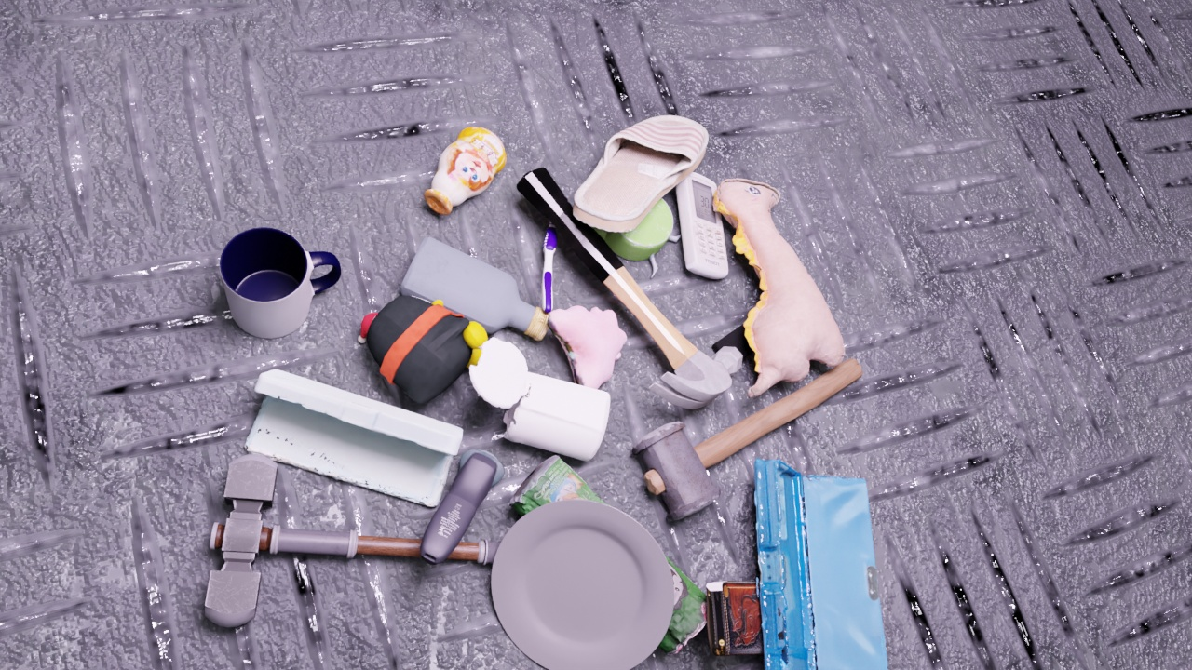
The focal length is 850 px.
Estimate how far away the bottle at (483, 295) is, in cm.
93.1
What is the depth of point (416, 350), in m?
0.820
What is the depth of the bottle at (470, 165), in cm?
97.1
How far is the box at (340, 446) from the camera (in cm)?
83.6
